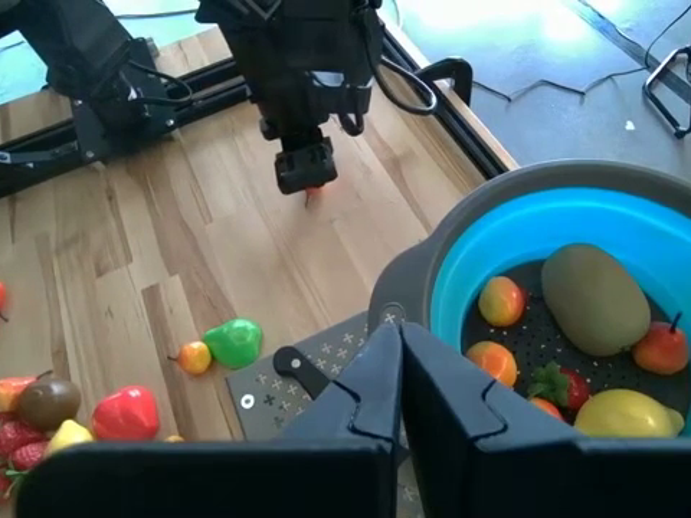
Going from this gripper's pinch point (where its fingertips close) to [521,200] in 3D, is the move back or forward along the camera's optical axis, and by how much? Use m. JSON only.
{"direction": "forward", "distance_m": 0.173}

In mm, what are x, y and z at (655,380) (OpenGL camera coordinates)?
(185, -73, -270)

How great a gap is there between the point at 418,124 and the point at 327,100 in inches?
7.89

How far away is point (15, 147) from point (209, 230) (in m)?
0.31

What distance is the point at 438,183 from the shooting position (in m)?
0.54

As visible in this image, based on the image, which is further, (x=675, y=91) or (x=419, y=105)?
(x=675, y=91)

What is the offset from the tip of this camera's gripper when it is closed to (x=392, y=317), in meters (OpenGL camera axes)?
(0.010, -0.011, -0.129)

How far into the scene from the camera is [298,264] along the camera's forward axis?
511 millimetres

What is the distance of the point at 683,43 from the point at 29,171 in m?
2.26

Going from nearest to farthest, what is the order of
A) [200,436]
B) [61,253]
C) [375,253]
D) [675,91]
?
1. [200,436]
2. [375,253]
3. [61,253]
4. [675,91]

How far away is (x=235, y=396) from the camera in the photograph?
1.016 feet

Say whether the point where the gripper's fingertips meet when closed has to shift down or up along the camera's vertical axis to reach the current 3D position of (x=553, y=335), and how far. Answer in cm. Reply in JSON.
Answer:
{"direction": "down", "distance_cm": 3.0}

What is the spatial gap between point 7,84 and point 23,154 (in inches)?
8.88

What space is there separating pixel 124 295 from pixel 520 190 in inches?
16.90

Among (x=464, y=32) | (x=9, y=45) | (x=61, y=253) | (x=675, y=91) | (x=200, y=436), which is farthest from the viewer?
(x=464, y=32)

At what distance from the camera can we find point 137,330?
49.4 cm

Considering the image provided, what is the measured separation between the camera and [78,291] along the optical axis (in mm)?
525

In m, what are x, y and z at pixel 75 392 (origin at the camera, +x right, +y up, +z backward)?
(-0.262, -0.129, -0.458)

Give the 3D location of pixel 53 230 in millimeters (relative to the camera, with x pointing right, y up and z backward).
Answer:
(-352, 34, -571)

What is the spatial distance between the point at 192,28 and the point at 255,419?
0.69 meters

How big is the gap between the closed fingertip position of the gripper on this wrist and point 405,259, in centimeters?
14.6

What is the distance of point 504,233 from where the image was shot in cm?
29.0

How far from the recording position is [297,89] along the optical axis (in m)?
0.41

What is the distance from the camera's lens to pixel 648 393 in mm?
267

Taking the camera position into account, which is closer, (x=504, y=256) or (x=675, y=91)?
(x=504, y=256)

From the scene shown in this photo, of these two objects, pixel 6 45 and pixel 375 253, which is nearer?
pixel 375 253

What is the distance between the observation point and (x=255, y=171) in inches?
22.93
